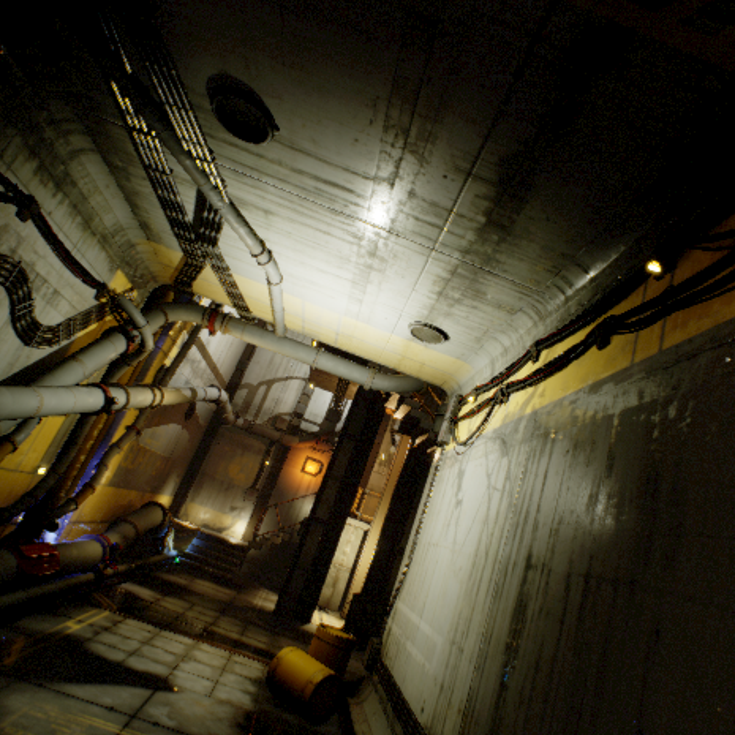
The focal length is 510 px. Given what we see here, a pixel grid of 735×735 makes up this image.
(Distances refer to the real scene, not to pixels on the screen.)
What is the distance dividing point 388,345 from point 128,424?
8.24 metres

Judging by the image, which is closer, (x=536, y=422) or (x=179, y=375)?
(x=536, y=422)

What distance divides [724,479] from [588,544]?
1.61 meters

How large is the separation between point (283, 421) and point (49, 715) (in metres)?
18.2

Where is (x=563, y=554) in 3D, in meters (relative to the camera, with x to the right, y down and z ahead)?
(1.95, 1.84, 4.95)

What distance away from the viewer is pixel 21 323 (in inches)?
345

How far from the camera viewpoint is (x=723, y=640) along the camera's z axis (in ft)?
9.41

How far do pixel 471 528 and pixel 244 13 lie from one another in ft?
23.9

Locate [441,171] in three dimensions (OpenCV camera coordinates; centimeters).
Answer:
(90, -235, 597)

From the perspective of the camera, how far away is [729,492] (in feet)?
10.5

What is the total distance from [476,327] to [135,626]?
888 cm

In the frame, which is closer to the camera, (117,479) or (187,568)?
(117,479)

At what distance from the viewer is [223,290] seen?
12.2 metres

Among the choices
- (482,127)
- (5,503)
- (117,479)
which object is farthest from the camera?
(117,479)

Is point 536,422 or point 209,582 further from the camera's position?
point 209,582

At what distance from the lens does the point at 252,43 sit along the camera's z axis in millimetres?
5267

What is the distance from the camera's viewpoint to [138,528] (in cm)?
1520

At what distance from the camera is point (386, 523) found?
17.6 m

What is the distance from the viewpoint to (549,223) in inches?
241

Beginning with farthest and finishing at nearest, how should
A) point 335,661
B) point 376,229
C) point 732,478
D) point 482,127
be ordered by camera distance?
point 335,661 > point 376,229 > point 482,127 > point 732,478

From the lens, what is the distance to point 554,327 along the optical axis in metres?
7.55

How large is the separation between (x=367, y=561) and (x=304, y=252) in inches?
604

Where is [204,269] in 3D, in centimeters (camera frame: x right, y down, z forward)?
(-360, -220, 1144)
